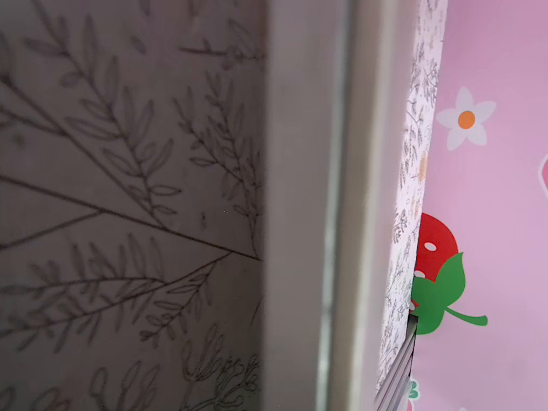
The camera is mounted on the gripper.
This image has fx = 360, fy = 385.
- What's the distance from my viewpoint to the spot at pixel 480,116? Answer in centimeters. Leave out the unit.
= 37.2
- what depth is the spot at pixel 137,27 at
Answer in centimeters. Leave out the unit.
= 7.3
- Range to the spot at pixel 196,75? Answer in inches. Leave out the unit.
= 3.4
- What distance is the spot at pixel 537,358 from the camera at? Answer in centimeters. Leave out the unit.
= 35.8
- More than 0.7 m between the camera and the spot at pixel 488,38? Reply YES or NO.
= NO
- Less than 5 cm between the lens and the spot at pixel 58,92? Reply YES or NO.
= NO
